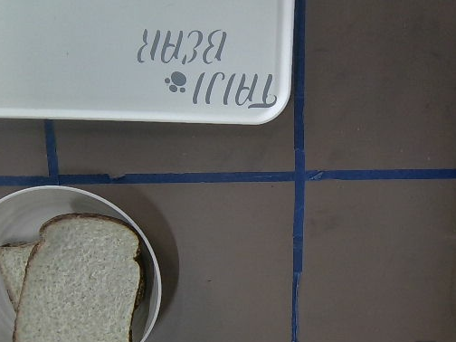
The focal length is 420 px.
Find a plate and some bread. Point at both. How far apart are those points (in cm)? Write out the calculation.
Plate: at (15, 218), depth: about 41.4 cm
Bread: at (83, 275), depth: about 38.8 cm
Offset across the image: about 9.3 cm
Depth offset = 41.4 - 38.8 = 2.6 cm
Total distance = sqrt(offset across the image^2 + depth offset^2) = sqrt(9.3^2 + 2.6^2) = 9.7 cm
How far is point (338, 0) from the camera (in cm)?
38.9
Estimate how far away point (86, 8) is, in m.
0.386
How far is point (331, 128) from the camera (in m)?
0.410
